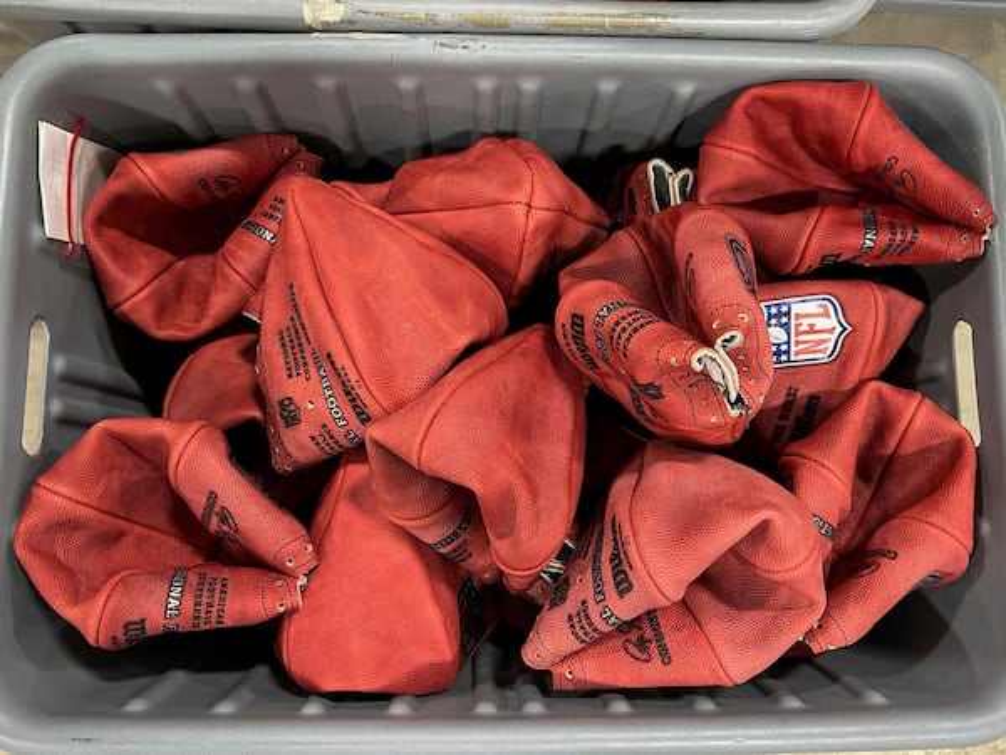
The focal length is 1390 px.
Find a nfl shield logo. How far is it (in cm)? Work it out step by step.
Location: (805, 329)
Edges: (768, 331), (850, 328)
Size in the image = sqrt((850 - 768)^2 + (331 - 328)^2) = 82 px
True size ≈ 6.0 cm
Depth = focal length * true size / size in the image = 1390 * 6.0 / 82 = 101.7 cm
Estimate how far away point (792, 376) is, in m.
1.02
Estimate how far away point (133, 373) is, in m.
1.11
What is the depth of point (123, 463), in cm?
100.1
